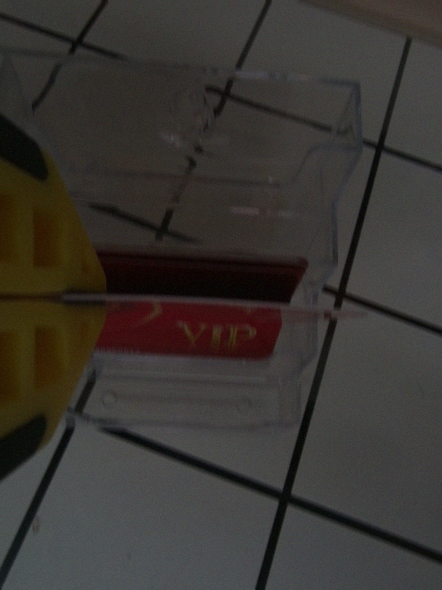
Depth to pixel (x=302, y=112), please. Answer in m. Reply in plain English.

From the viewpoint of this photo, pixel (x=302, y=112) is 0.223 metres away.

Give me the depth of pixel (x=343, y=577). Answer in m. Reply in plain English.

Seen from the camera, pixel (x=343, y=577) lies at a depth of 0.151 metres.

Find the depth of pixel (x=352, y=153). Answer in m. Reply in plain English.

Along the camera's viewing axis, pixel (x=352, y=153) is 0.216 metres out.

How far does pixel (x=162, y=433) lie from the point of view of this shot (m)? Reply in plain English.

The estimated depth of pixel (x=162, y=433) from the camera is 0.163 metres.

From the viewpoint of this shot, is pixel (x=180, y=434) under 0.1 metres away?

no

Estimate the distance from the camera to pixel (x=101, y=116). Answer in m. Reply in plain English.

The camera depth at pixel (x=101, y=116) is 0.208 metres.

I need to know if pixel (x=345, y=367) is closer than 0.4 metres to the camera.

yes

